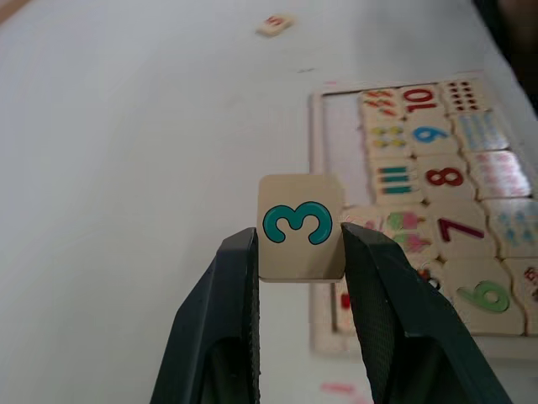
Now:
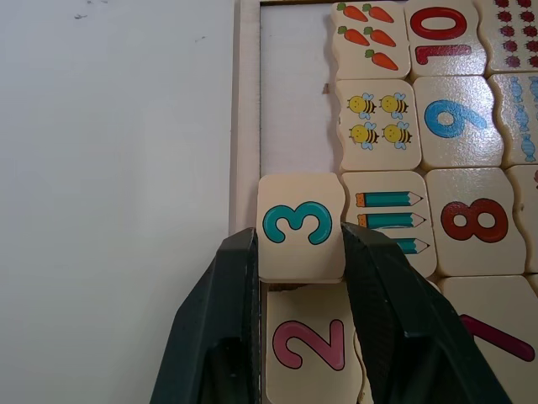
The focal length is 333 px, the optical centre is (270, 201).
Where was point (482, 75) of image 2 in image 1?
[444, 115]
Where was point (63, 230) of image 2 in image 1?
[220, 195]
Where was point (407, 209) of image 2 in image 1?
[406, 173]
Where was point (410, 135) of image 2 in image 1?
[406, 142]
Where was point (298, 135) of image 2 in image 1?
[345, 148]
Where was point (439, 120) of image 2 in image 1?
[421, 135]
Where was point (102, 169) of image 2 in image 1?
[240, 168]
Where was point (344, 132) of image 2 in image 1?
[369, 143]
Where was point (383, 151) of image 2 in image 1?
[392, 150]
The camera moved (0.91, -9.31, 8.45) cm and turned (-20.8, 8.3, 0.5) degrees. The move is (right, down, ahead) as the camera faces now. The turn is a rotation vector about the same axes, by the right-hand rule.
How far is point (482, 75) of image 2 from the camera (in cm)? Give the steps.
In image 1: (444, 115)
Lens distortion: small
Without the rotation = (444, 115) rotated by (20.8, -8.3, -0.5) degrees = (409, -24)
Parallax in y = -24 - 75 = -99 px
Pixels from centre = -24 - 201 = -225 px
Depth = (focal length × move down - pixels from centre × move ahead) / parallax = (333 × (-9.31) - (-225) × 8.45) / (-99) = (-3100.23 - (-1901.25)) / (-99) = -1198.98 / (-99) = 12.1 cm
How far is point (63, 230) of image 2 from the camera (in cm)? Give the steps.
In image 1: (220, 195)
Lens distortion: small
Without the rotation = (220, 195) rotated by (20.8, -8.3, -0.5) degrees = (162, 66)
Parallax in y = 66 - 230 = -164 px
Pixels from centre = 66 - 201 = -135 px
Depth = (focal length × move down - pixels from centre × move ahead) / parallax = (333 × (-9.31) - (-135) × 8.45) / (-164) = (-3100.23 - (-1140.75)) / (-164) = -1959.48 / (-164) = 11.9 cm
